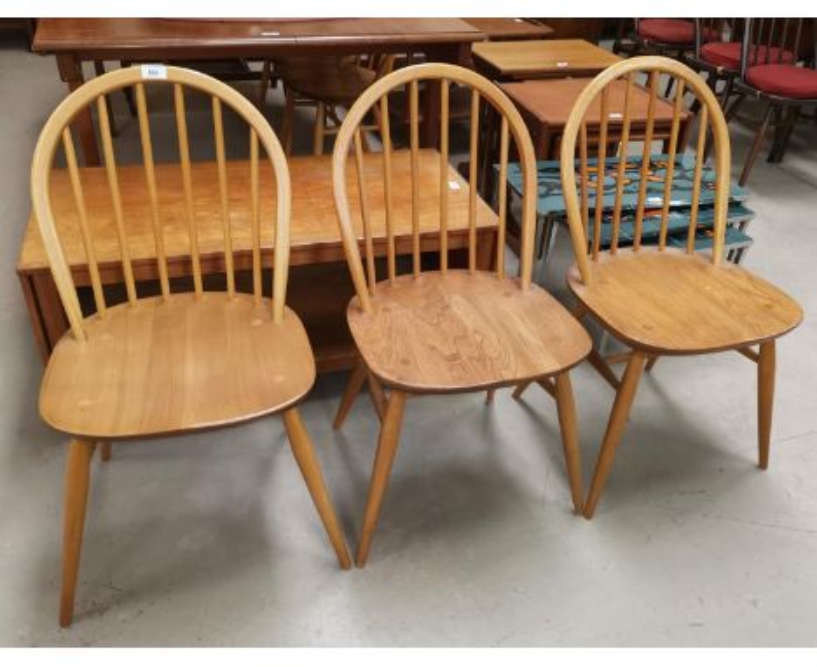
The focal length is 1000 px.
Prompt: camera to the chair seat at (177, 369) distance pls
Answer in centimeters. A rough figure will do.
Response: 152

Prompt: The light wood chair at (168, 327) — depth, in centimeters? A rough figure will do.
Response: 161

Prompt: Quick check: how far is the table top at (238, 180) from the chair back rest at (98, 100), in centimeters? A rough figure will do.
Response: 53

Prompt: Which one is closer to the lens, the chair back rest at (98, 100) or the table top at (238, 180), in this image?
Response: chair back rest

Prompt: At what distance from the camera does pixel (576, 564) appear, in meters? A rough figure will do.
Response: 1.70

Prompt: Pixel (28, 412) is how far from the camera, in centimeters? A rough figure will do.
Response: 197

